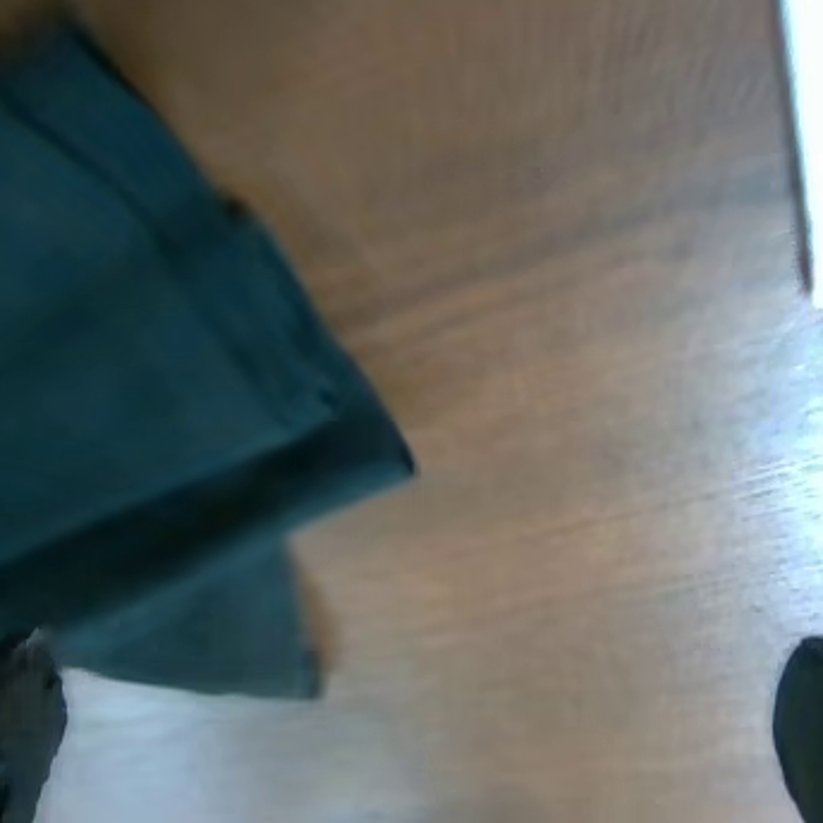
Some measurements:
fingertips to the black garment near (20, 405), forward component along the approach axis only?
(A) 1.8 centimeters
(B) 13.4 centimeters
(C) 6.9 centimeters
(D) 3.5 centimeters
(B) 13.4 centimeters
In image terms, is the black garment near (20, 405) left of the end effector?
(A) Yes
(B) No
(A) Yes
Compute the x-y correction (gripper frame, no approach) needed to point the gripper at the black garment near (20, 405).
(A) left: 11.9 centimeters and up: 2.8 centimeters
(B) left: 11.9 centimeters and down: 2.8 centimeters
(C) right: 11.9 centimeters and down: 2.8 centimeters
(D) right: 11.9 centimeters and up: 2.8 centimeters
(B) left: 11.9 centimeters and down: 2.8 centimeters
